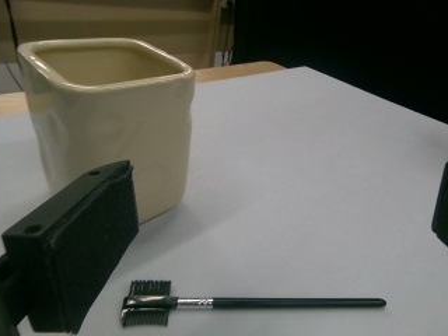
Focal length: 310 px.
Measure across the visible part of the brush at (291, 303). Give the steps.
Real size ≈ 16.5 cm
Edge pixels: (123, 303), (385, 303)
Size in pixels = 385 - 123 = 262 px
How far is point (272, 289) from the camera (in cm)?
19.9
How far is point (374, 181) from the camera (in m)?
0.33
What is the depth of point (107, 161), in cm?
16.7
